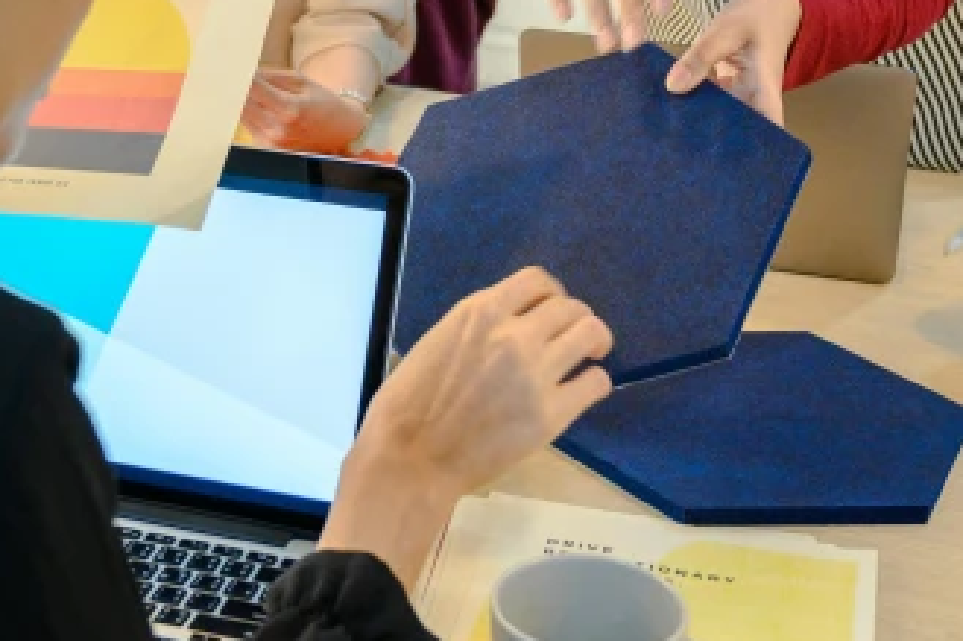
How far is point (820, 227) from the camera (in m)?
1.46
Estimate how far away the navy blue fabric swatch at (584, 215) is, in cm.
127.1
